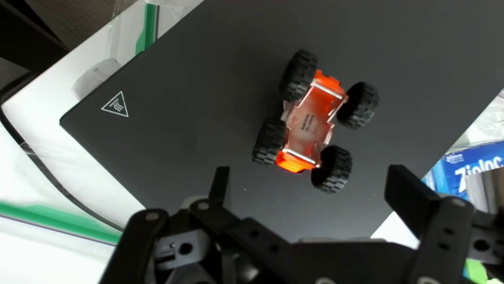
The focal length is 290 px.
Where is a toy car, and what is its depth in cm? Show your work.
Location: (294, 135)
Opposite edges: (296, 173), (335, 78)
Span in the image = √((335 − 296)² + (173 − 78)²) = 103 px
True span ≈ 5.9 cm
Distance from the camera = focal length × true span ÷ span in the image = 290 × 5.9 ÷ 103 = 16.6 cm
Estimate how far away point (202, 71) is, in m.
0.19
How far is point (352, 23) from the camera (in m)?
0.21
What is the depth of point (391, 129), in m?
0.21
